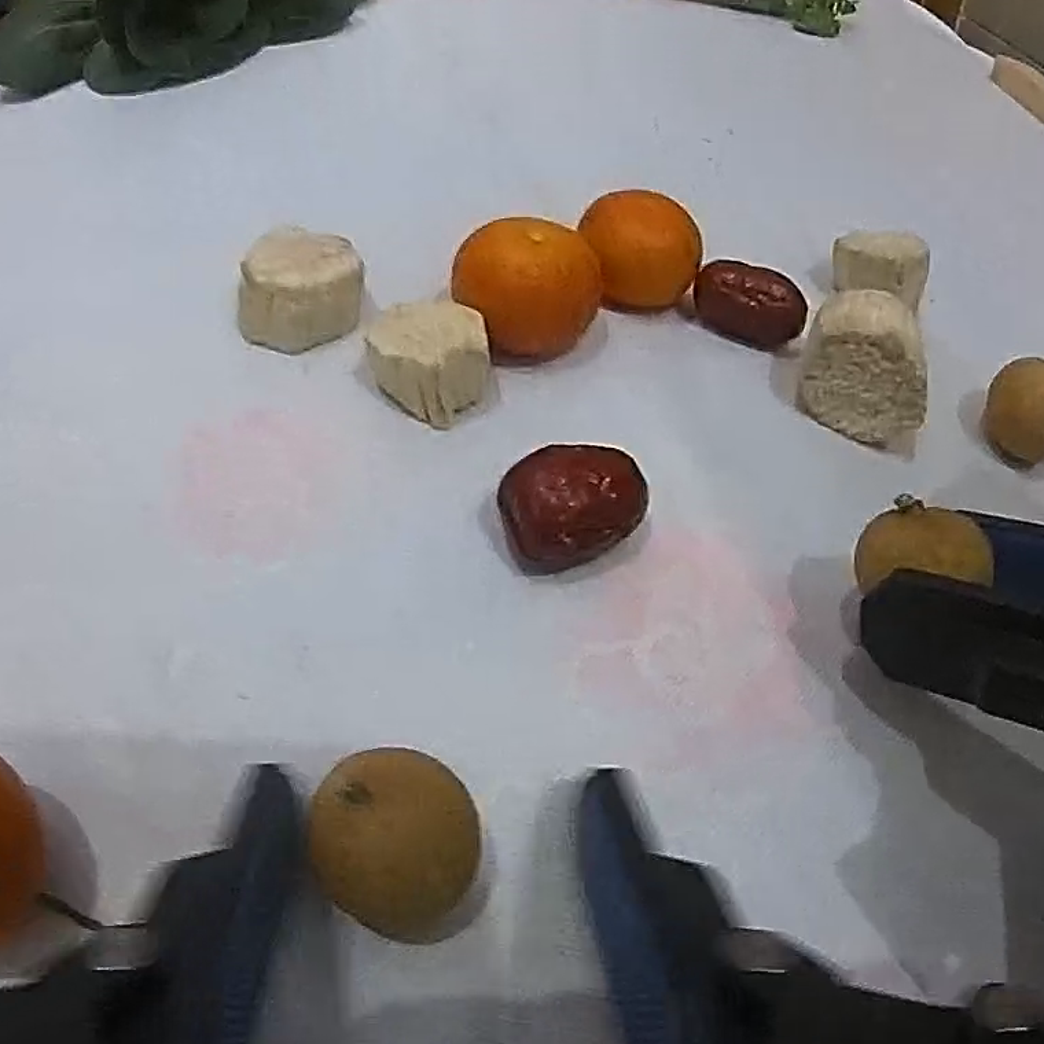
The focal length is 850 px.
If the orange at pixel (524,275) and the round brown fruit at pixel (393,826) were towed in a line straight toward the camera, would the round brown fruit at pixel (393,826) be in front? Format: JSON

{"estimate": "yes"}

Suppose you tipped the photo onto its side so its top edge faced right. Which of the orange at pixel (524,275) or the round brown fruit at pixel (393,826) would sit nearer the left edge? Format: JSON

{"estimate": "the round brown fruit"}

